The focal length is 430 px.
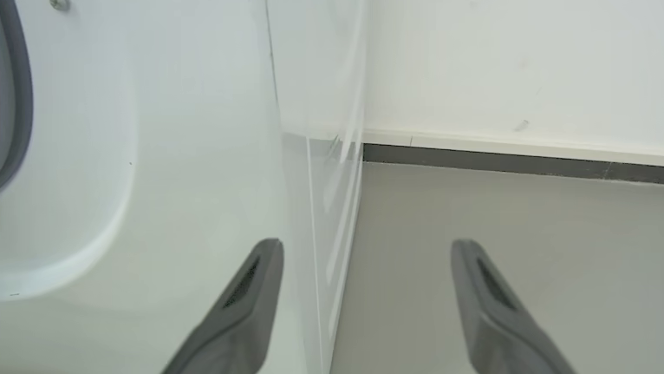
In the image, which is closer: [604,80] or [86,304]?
[86,304]

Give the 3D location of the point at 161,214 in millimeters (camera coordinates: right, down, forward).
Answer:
(-100, 16, 256)

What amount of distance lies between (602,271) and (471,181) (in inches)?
11.41

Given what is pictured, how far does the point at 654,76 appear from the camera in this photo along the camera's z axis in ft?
2.33

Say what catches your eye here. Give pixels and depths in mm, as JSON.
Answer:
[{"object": "white wall", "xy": [543, 33], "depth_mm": 707}, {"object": "washing machine", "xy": [197, 137], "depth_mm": 218}]

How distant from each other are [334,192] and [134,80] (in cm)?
23.8

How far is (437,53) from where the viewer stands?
0.76 metres

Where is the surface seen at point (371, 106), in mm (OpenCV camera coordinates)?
(77, -156, 844)

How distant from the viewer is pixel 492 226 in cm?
73.7

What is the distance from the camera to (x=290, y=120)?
228mm

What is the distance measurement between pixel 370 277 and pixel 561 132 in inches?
18.45

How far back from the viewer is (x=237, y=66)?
19.2cm

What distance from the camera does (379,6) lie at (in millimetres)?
737

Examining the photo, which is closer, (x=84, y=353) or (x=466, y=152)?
(x=84, y=353)

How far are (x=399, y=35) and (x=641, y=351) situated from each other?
2.015 feet

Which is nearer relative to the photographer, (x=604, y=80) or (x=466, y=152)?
(x=604, y=80)

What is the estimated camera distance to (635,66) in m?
0.70

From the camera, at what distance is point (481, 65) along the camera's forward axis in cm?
75.9
